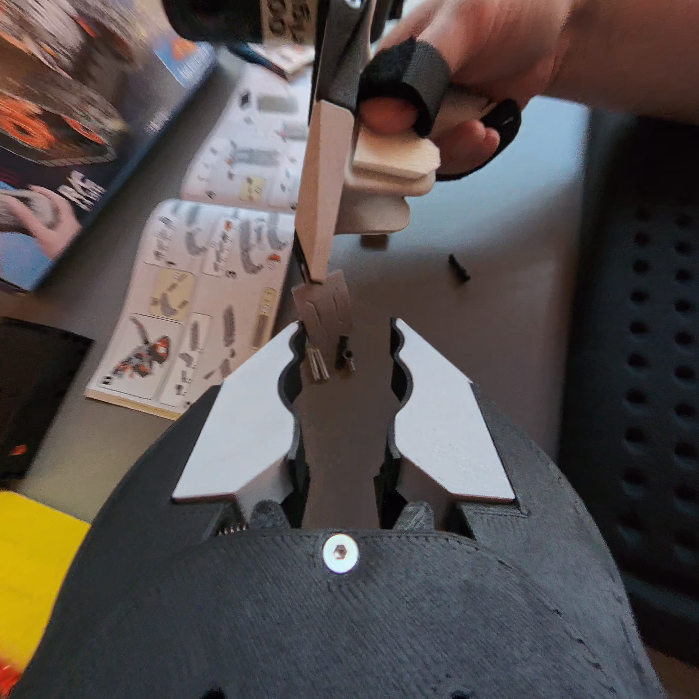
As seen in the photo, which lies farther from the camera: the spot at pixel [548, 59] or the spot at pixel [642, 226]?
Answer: the spot at pixel [642, 226]
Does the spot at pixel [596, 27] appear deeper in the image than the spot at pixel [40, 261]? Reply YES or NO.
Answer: NO
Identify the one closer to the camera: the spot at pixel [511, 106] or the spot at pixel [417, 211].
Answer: the spot at pixel [511, 106]
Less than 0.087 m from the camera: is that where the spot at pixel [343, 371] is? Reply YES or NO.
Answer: NO
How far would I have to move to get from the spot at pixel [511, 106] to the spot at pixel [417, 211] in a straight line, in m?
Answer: 0.092 m
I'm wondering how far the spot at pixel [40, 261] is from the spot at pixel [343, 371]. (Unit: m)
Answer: 0.239 m
